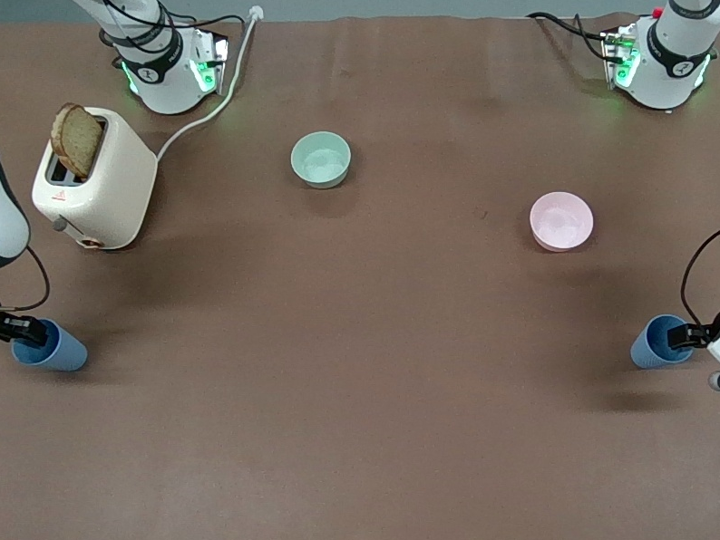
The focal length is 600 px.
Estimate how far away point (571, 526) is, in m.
0.991
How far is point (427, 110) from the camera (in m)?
1.281
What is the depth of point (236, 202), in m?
1.223
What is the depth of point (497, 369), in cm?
108.6
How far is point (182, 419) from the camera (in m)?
1.072
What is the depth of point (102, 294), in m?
1.161
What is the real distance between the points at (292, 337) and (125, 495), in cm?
38.6
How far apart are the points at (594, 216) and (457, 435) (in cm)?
49.6
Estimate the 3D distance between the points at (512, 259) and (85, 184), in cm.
78.6
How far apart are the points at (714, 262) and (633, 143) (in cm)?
29.7
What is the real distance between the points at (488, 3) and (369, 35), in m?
1.309
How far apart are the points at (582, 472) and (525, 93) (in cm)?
79.6
